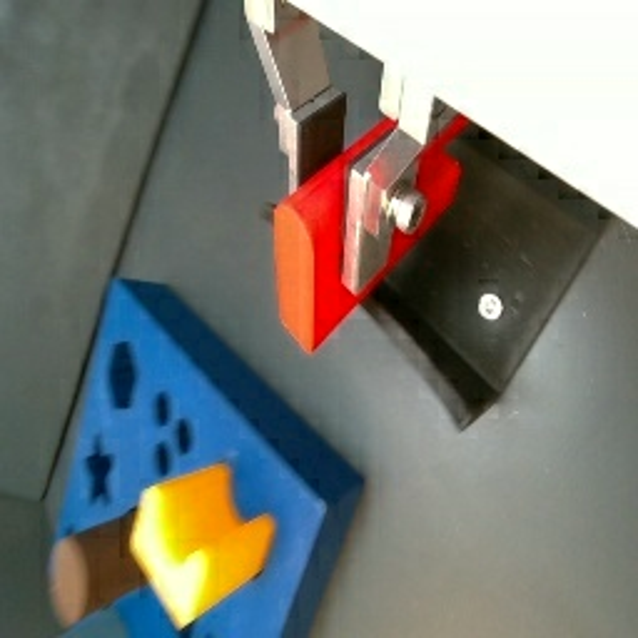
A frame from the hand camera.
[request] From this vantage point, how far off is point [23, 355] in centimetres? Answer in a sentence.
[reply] It's about 41.1 cm away.
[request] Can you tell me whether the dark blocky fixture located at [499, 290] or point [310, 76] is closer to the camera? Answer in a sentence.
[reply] Point [310, 76] is closest.
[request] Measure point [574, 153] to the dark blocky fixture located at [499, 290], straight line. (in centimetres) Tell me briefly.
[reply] Somewhere around 14.4 cm.
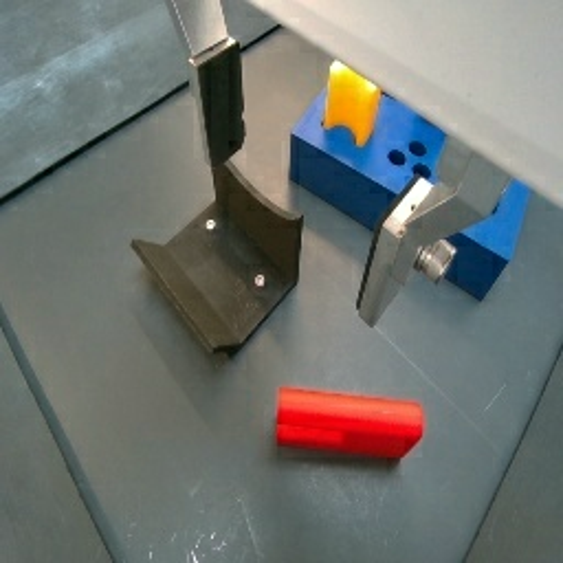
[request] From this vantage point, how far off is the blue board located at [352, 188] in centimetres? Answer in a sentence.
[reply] It's about 35.8 cm away.
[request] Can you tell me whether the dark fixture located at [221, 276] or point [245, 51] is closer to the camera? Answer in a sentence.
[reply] The dark fixture located at [221, 276] is closest.
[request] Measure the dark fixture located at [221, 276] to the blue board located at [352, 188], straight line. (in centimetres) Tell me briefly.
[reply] Somewhere around 15.2 cm.
